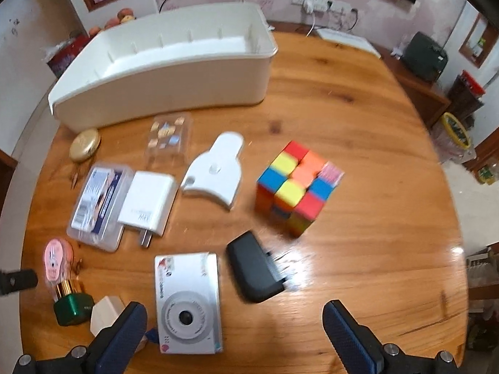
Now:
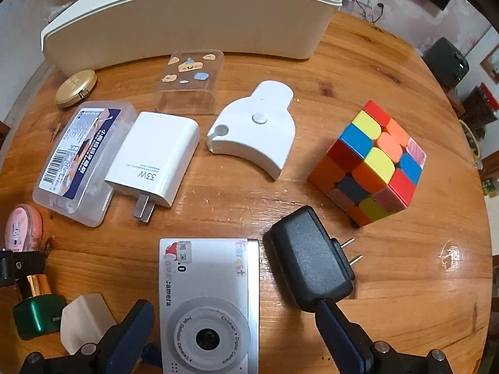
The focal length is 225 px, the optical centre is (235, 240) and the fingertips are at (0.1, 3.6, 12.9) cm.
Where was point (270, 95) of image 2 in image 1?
[223, 147]
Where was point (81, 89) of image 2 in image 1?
[89, 147]
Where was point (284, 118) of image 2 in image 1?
[232, 164]
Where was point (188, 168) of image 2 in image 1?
[172, 208]
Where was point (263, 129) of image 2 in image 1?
[218, 176]
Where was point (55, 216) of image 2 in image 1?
[82, 245]
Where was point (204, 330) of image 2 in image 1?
[183, 312]
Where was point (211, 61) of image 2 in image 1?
[180, 125]
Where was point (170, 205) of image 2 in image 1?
[162, 234]
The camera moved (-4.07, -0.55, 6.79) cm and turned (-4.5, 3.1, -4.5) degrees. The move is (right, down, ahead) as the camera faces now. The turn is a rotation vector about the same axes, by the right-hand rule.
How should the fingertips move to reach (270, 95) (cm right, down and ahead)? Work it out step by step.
Same point in image 1: (223, 147)
Lens distortion: too large to triangulate
Depth by eye ≈ 14.2 cm
Right of the camera ≈ 2.6 cm
Down from the camera ≈ -10.9 cm
From the fingertips = (right, down, depth) - fingertips = (2.6, -10.9, 14.2) - (0.1, 3.6, 12.9) = (2.5, -14.5, 1.3) cm
Between the fingers? no
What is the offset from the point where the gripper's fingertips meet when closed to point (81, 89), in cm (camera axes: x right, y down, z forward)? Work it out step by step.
Same point in image 1: (89, 147)
Lens distortion: too large to triangulate
Depth by eye ≈ 14.3 cm
Right of the camera ≈ -15.3 cm
Down from the camera ≈ -15.0 cm
From the fingertips = (right, down, depth) - fingertips = (-15.3, -15.0, 14.3) - (0.1, 3.6, 12.9) = (-15.4, -18.6, 1.4) cm
Between the fingers? no
